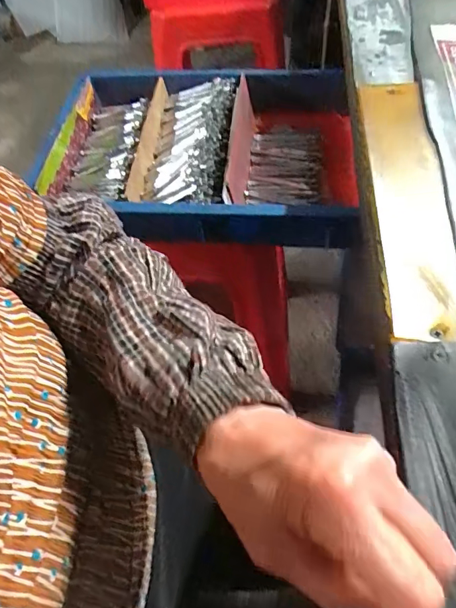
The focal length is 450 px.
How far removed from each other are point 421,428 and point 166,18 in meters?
0.972

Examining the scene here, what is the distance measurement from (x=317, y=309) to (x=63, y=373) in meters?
0.848

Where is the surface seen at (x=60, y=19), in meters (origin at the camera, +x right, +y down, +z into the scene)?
(-0.729, -1.240, 1.977)

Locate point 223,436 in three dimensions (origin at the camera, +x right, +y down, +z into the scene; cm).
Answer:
(-0.2, 5.9, 20.1)

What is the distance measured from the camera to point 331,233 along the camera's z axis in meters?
0.485

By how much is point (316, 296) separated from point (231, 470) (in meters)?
0.902

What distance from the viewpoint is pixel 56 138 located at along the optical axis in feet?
1.928

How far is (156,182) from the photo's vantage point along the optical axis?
1.802ft

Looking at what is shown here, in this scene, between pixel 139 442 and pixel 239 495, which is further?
pixel 139 442

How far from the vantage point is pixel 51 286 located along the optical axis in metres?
0.300

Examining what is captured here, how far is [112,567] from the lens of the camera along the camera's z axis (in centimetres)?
29.2

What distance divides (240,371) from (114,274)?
4.32 inches

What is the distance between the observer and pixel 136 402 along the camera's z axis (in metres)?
0.235

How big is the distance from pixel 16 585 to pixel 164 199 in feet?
1.284

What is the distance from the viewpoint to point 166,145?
2.014ft

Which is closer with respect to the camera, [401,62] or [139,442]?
[139,442]

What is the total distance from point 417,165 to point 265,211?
0.155 meters

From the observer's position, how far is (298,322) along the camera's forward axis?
1.086 meters

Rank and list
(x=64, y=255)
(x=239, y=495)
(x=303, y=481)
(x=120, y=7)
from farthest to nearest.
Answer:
(x=120, y=7), (x=64, y=255), (x=239, y=495), (x=303, y=481)

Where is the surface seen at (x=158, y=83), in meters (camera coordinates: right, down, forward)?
(-0.100, -0.318, 0.655)

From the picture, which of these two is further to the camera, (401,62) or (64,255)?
(401,62)

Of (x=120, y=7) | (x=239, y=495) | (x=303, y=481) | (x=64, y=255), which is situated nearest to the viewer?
(x=303, y=481)

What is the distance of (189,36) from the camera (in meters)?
0.951
